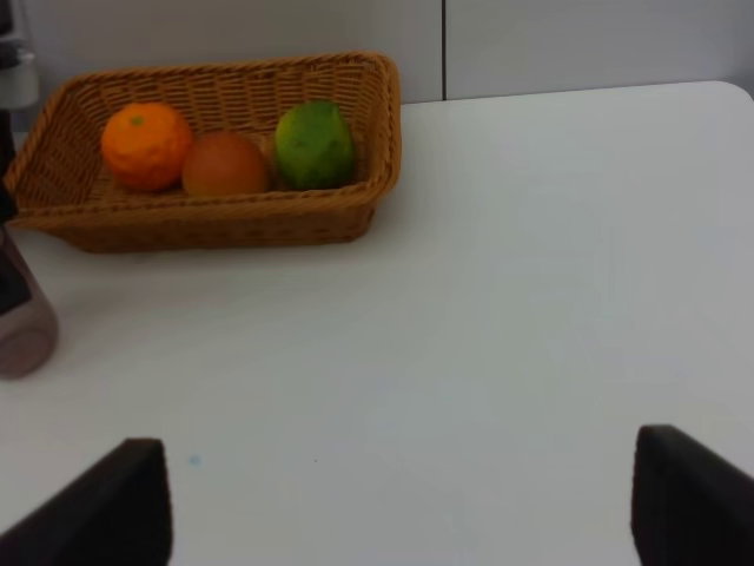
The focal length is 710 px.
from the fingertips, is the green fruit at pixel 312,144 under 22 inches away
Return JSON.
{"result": true}

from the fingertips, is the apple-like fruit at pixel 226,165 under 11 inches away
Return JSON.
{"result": false}

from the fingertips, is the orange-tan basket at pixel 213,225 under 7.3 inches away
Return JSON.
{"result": false}

